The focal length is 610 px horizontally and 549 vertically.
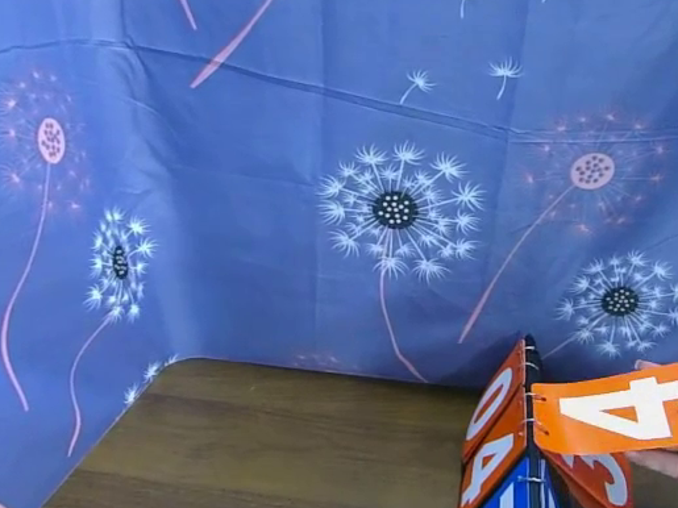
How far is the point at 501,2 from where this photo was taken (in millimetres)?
532

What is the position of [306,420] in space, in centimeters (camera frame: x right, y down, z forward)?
(-3.7, 22.3, 76.7)

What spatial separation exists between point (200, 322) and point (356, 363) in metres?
0.215

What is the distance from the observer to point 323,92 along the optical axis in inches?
24.40

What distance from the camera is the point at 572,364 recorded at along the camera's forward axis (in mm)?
707

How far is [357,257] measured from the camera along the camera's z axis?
0.712 metres

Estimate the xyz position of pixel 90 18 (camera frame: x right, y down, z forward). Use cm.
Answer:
(-24.0, -25.6, 62.5)

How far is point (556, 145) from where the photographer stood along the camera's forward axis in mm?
576

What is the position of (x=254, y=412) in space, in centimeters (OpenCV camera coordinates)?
(-10.0, 21.5, 78.2)

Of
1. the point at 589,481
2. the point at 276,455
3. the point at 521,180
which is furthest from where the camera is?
the point at 276,455

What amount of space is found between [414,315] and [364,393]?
170 millimetres

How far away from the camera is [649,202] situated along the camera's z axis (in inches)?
23.21

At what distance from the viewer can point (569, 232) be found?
620 mm

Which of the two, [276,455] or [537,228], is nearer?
[537,228]

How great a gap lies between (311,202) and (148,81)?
216mm

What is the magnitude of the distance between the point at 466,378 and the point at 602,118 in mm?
398

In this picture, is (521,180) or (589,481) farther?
(521,180)

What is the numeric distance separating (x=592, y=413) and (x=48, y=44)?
0.606 m

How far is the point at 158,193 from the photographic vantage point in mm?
739

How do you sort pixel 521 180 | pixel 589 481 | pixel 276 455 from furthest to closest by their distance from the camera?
pixel 276 455
pixel 521 180
pixel 589 481

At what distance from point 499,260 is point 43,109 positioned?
0.461m

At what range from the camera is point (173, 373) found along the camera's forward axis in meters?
0.886
